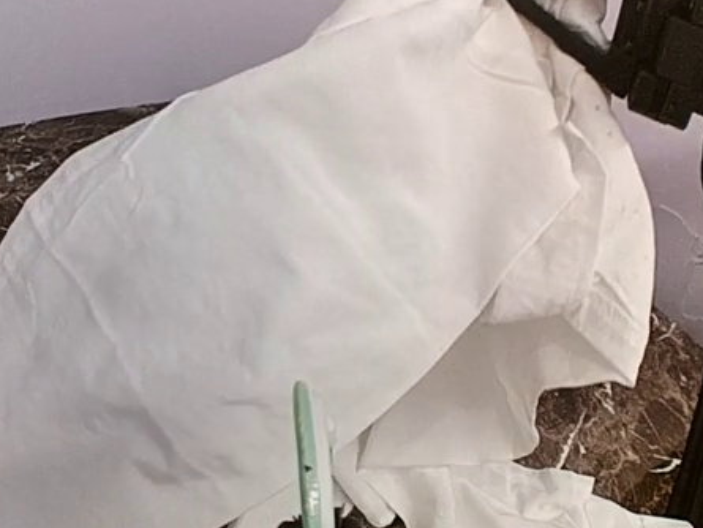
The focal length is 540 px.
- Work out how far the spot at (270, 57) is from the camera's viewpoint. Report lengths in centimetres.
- About 72.3 cm
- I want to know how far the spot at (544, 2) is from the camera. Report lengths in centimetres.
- About 24.2 cm
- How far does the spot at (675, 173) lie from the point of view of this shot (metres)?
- About 0.662 m
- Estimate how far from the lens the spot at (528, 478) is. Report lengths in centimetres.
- About 37.2 cm
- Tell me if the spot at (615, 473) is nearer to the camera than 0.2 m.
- No
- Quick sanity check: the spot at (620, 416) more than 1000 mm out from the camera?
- No
